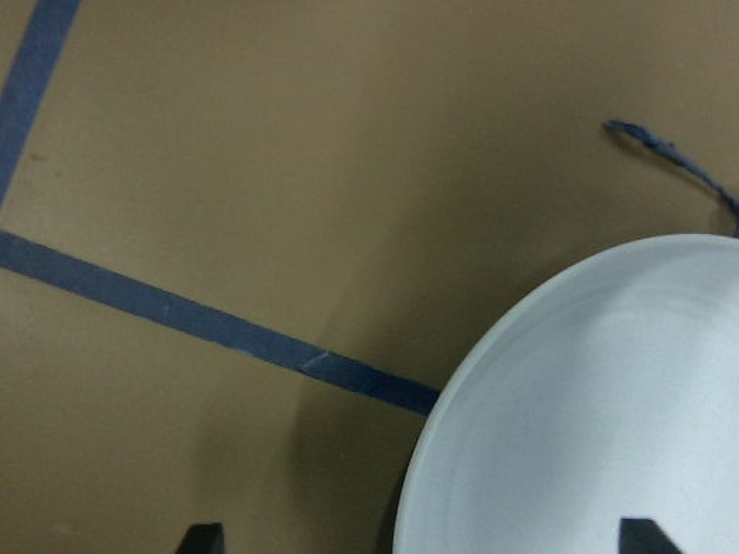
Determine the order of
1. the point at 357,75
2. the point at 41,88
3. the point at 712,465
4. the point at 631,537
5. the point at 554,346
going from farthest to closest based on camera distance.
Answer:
the point at 712,465 > the point at 554,346 > the point at 357,75 > the point at 41,88 > the point at 631,537

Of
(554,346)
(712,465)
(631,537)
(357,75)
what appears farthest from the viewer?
(712,465)

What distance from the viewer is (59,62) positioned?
0.195 m

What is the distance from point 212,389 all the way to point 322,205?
0.072m

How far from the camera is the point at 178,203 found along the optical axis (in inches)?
8.18

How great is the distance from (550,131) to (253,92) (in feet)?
0.350

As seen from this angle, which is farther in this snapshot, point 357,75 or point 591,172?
point 591,172

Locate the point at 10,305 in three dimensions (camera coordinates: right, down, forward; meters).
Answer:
(-0.109, 0.009, 0.198)

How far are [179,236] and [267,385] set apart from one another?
57mm

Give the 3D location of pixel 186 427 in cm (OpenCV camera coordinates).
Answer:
(-6.1, 5.0, 21.5)

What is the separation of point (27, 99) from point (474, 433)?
0.181 meters

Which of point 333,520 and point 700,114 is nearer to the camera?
point 333,520

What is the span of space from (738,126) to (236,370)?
0.214 meters

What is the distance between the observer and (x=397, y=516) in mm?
224

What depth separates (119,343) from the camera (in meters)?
0.207

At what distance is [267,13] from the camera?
0.210 metres

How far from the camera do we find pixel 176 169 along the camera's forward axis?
0.679ft

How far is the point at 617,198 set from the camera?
0.248 meters

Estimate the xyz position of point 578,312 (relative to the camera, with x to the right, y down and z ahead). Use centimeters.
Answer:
(7.8, 1.3, 24.2)

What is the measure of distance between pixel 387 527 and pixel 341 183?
0.409 feet

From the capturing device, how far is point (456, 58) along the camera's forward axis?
0.227 meters

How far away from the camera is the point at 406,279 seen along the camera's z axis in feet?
0.753

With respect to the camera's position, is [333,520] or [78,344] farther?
[333,520]
